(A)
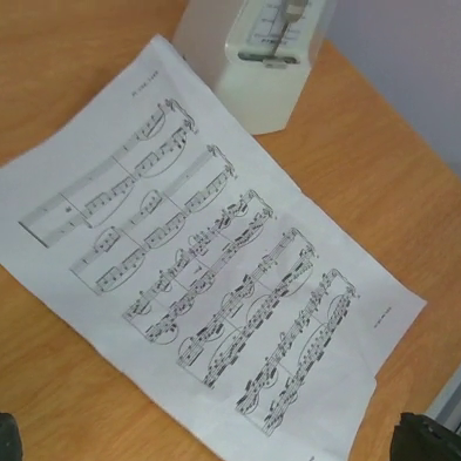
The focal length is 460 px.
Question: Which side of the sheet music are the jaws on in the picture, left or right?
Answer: right

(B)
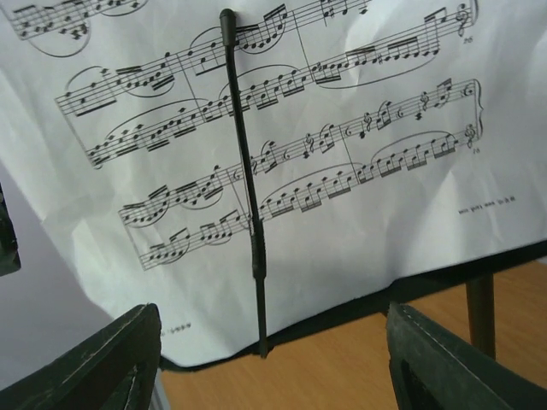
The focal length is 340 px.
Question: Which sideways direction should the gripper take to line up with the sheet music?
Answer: right

